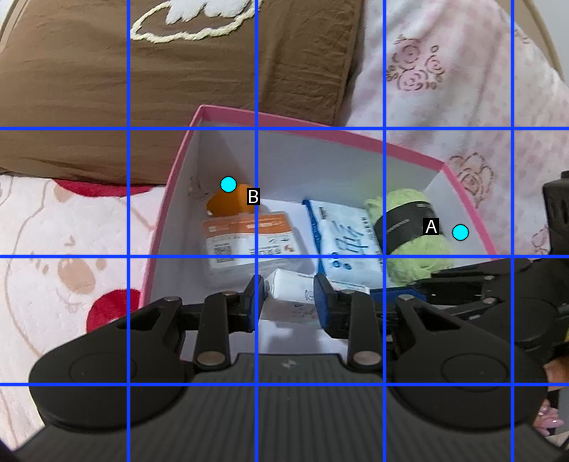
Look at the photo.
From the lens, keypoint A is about 25.0 cm away.
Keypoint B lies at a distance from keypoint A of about 26.3 cm.
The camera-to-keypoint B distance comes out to 28.1 cm.
